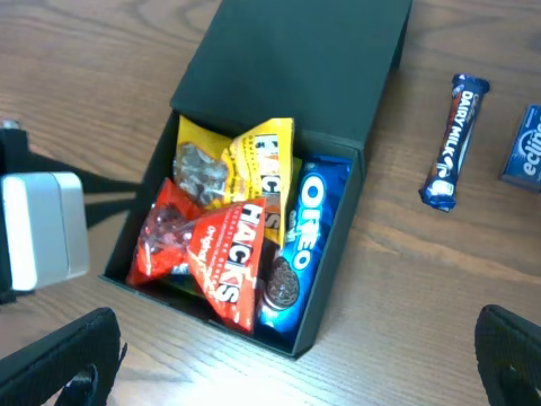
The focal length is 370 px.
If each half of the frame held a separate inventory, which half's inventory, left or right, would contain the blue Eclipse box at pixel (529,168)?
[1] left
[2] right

[2]

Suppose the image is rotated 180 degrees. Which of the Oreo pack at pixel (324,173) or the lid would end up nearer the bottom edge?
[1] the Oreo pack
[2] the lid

[2]

